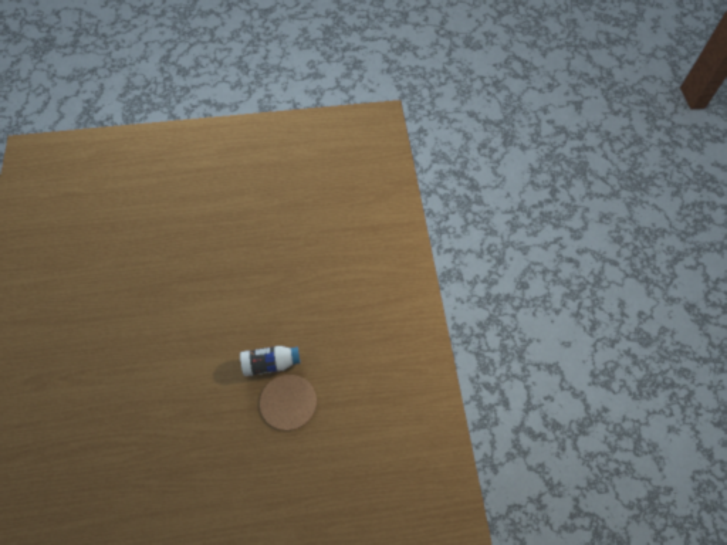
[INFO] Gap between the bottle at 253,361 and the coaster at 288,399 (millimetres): 10
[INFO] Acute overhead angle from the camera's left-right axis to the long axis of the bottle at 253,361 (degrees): 10
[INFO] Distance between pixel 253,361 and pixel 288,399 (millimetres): 92
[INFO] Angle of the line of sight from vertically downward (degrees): 29
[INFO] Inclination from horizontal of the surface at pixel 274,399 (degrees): 0
